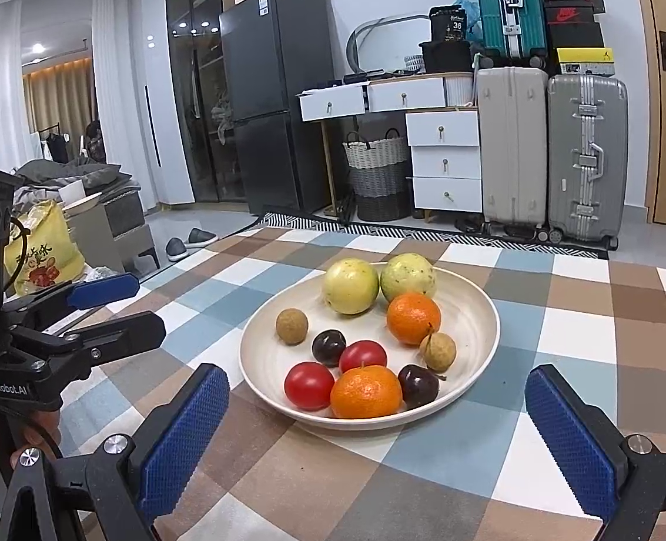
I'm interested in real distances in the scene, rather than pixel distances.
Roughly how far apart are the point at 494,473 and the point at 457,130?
1.64 metres

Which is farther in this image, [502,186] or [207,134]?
[207,134]

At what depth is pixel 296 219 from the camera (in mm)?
2312

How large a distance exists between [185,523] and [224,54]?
2565 mm

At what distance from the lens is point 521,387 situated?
22.1cm

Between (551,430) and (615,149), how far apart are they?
1586 millimetres

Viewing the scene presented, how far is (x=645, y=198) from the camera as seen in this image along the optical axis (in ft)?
4.75

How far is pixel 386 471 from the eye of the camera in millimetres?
187

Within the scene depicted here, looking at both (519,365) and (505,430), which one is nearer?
(505,430)

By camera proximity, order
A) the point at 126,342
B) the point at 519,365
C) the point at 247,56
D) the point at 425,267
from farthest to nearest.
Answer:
the point at 247,56, the point at 425,267, the point at 519,365, the point at 126,342

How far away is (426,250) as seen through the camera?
45.2 cm

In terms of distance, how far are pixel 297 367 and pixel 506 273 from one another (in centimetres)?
25.9

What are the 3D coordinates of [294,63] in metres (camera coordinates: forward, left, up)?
(1.909, 0.266, 1.237)

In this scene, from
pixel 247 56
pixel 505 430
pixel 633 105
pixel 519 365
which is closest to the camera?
pixel 505 430

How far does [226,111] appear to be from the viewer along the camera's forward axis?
99.02 inches

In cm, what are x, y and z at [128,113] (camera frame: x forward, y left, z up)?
(306.2, 218.0, 160.0)

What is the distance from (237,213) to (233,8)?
1548mm

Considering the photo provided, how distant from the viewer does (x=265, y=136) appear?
217.2 centimetres

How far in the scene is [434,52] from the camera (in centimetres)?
146.1

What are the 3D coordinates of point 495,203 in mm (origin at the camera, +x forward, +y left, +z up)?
(1581, -770, 322)

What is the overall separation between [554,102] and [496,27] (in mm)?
427

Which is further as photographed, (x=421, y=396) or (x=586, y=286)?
(x=586, y=286)

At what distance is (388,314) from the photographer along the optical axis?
0.28m
